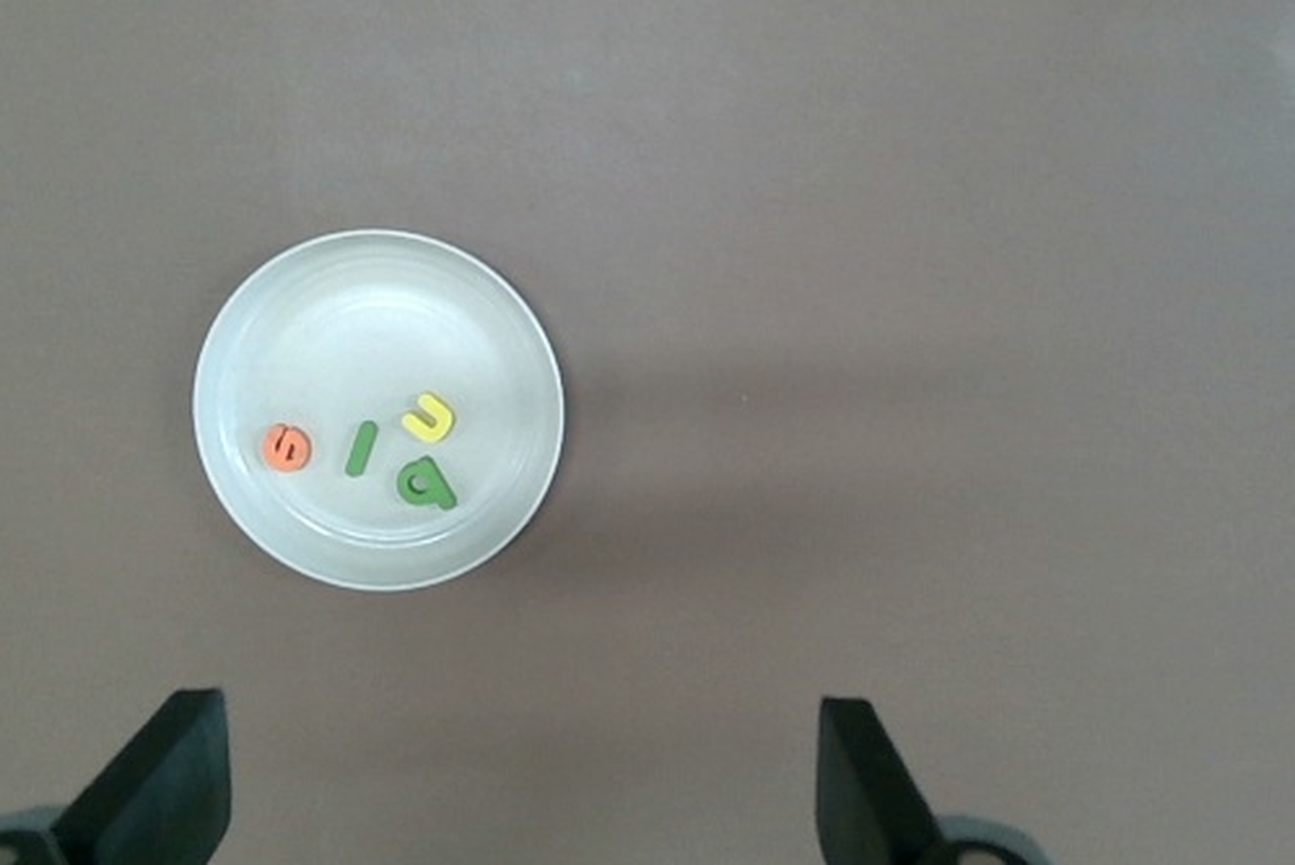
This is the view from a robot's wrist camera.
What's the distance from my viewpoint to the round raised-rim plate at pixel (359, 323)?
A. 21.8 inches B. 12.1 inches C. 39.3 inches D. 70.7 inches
A.
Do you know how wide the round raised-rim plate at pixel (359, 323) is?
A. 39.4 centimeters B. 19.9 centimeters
B.
